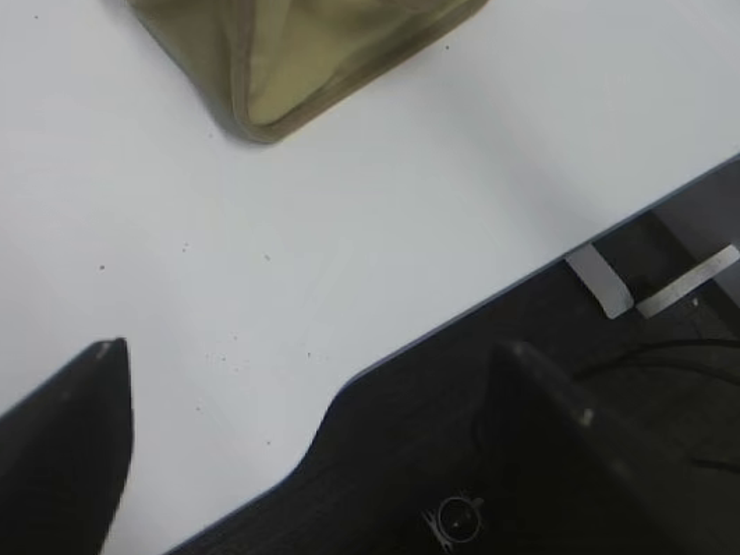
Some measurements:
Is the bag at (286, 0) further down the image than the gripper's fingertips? No.
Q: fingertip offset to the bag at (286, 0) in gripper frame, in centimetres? Relative to the jaws and in their own frame, the bag at (286, 0) is 1.0 cm left, 5.0 cm up and 26.6 cm forward.
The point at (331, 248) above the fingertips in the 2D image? Yes.
